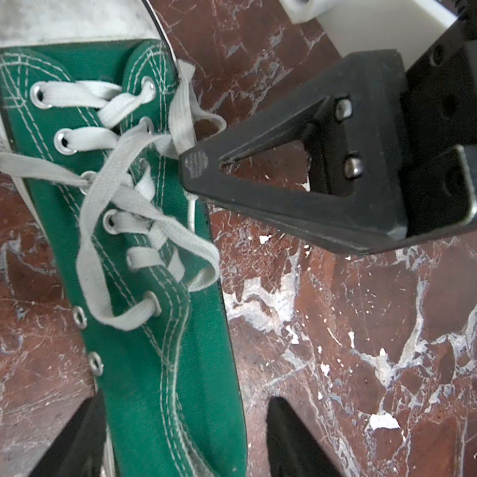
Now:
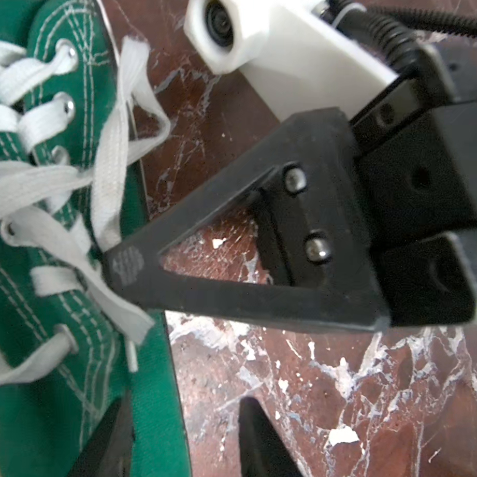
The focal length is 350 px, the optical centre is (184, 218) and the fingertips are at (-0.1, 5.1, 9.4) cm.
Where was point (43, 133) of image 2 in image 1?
[133, 148]
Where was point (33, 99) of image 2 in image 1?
[127, 123]
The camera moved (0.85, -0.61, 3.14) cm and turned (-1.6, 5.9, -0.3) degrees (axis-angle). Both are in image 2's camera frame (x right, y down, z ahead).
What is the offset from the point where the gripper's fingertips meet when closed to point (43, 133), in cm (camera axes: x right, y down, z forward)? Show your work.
Match in image 1: (133, 148)
Lens distortion: small
Without the rotation = (133, 148) rotated by (1.6, -5.9, 0.3) degrees = (95, 136)
Parallax in x = 95 - 43 = 52 px
Pixels from centre = 95 - 184 = -89 px
Depth = (focal length * move right - pixels from centre * move ahead) / parallax = (350 * 0.85 - (-89) * 3.14) / 52 = (297.5 - (-279.46)) / 52 = 576.96 / 52 = 11.1 cm
Right of the camera: about -4.5 cm
Down from the camera: about -2.5 cm
Offset = (right, down, depth) - fingertips = (-4.5, -2.5, 11.1) - (-0.1, 5.1, 9.4) = (-4.4, -7.6, 1.7) cm
If I closed now, would that point be between the fingertips? no
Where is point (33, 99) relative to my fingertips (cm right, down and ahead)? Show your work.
Match in image 1: (127, 123)
Lens distortion: small
Without the rotation = (127, 123) rotated by (1.6, -5.9, 0.3) degrees = (89, 110)
Parallax in x = 89 - 33 = 56 px
Pixels from centre = 89 - 184 = -95 px
Depth = (focal length * move right - pixels from centre * move ahead) / parallax = (350 * 0.85 - (-95) * 3.14) / 56 = (297.5 - (-298.3)) / 56 = 595.8 / 56 = 10.6 cm
Right of the camera: about -4.6 cm
Down from the camera: about -3.4 cm
Offset = (right, down, depth) - fingertips = (-4.6, -3.4, 10.6) - (-0.1, 5.1, 9.4) = (-4.5, -8.5, 1.2) cm
If I closed now, would that point be between the fingertips? no
